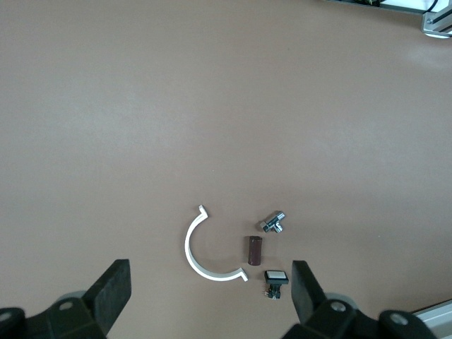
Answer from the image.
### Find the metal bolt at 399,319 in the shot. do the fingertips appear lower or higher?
higher

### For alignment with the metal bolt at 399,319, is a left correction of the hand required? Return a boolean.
false

